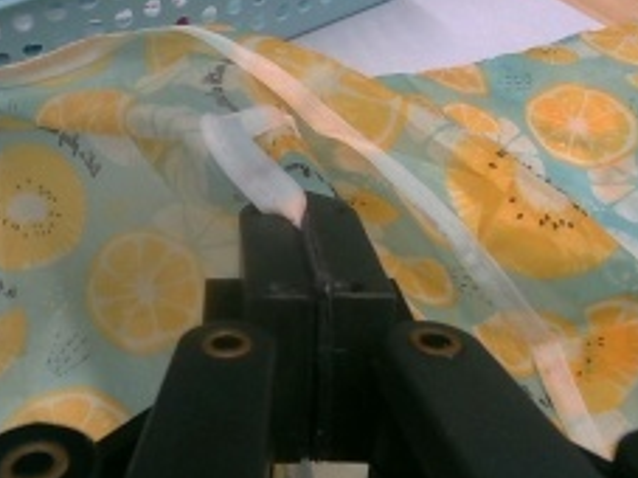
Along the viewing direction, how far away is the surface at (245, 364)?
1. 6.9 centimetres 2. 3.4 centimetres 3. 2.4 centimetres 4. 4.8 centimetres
1. 6.9 centimetres
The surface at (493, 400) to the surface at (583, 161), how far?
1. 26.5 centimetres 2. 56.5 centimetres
1. 26.5 centimetres
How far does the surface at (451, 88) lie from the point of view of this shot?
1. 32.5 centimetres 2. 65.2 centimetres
1. 32.5 centimetres
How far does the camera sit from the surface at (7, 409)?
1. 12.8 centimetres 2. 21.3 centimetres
2. 21.3 centimetres
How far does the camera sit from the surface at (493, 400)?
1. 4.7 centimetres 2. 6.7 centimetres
2. 6.7 centimetres
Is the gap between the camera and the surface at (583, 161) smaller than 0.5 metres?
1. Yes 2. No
1. Yes
